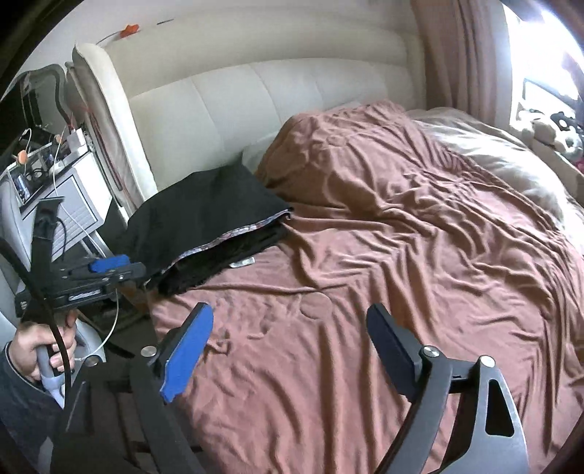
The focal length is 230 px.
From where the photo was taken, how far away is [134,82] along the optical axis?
1.422 ft

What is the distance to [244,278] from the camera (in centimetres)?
35.8

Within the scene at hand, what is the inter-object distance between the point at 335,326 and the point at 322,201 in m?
0.258

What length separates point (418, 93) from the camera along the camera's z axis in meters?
0.983

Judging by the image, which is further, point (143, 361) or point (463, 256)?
point (463, 256)

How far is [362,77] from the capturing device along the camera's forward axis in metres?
0.871

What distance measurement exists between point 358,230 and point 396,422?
0.324 m

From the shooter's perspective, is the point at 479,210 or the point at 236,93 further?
the point at 236,93

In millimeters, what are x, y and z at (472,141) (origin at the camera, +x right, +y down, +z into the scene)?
(618, -370, 540)

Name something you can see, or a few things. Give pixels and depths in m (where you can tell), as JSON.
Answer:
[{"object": "pants", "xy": [212, 211]}, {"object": "pale duvet", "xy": [511, 160]}, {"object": "white nightstand", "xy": [65, 206]}, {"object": "cream padded headboard", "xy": [255, 98], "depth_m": 0.665}, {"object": "small silvery wrapper", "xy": [243, 263], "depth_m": 0.382}]

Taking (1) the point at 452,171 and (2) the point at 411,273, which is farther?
(1) the point at 452,171

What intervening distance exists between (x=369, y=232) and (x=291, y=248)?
14.4 cm

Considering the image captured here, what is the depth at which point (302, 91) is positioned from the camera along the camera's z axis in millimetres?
743

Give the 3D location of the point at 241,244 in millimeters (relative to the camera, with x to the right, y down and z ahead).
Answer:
(-84, -10, 407)

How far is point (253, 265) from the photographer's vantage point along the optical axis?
37.8cm

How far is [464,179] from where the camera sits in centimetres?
49.9

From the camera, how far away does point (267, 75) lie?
0.652 metres

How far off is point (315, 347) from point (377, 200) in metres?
0.321
